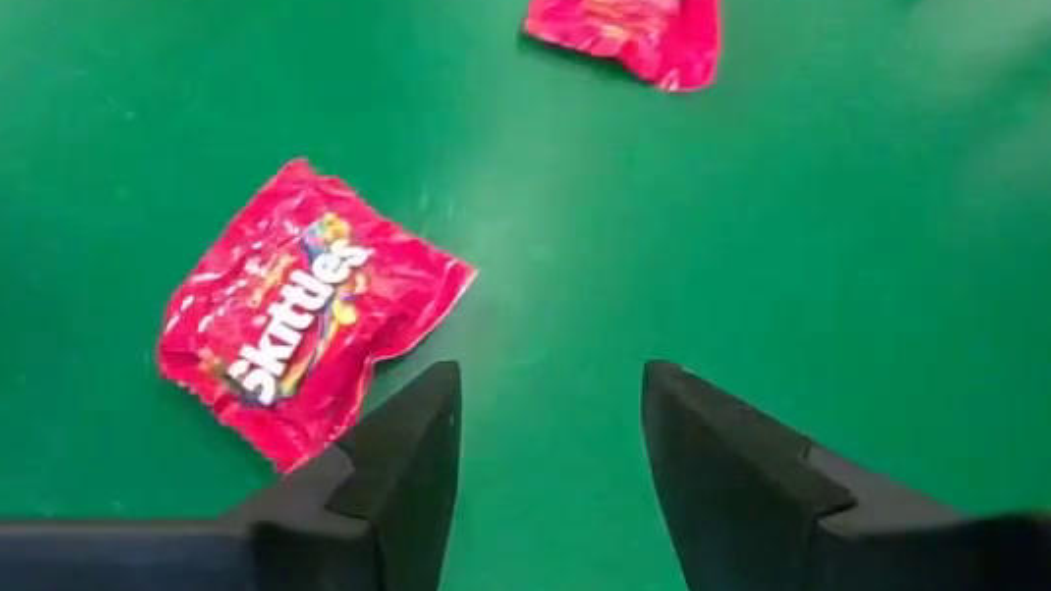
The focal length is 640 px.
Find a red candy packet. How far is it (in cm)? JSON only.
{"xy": [315, 293], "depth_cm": 19.2}
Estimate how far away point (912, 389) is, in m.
0.24
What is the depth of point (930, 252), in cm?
25.7
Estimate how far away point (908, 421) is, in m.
0.23
